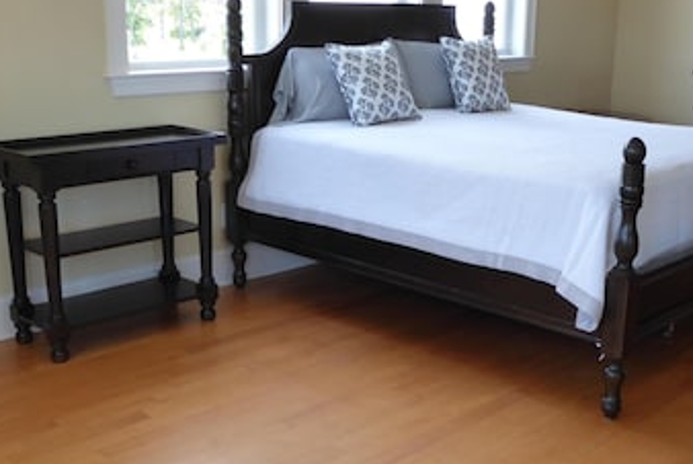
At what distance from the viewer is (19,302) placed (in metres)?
3.80

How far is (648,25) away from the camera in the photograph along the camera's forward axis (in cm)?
645

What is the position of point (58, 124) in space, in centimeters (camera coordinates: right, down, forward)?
(-117, -43, 393)

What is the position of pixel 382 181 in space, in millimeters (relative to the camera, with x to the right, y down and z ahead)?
(147, -201, 3798)

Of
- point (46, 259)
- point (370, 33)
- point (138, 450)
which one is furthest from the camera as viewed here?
point (370, 33)

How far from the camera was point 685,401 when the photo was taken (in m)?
3.28

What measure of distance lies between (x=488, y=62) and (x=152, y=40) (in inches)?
69.0

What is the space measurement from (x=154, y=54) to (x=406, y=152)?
129 cm

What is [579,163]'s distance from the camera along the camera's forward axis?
136 inches

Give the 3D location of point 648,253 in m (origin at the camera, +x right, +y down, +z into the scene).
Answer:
(1.07, 0.08, 3.25)

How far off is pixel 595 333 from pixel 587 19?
3775 millimetres

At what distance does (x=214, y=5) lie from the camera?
4.44 metres

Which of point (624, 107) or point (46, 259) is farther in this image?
point (624, 107)

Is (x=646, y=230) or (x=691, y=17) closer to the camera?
(x=646, y=230)

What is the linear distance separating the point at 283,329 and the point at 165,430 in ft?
3.36

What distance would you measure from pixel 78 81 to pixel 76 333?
1.04 metres

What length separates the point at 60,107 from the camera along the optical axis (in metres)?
3.92

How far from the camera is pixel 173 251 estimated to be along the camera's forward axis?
425cm

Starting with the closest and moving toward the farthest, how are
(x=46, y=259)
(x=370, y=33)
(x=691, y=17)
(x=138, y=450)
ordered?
(x=138, y=450), (x=46, y=259), (x=370, y=33), (x=691, y=17)

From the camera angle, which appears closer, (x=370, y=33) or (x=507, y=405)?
(x=507, y=405)

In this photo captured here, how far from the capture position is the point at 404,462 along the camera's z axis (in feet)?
9.34

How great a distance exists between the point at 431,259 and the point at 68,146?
148 centimetres

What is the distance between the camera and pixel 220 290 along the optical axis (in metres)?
4.56
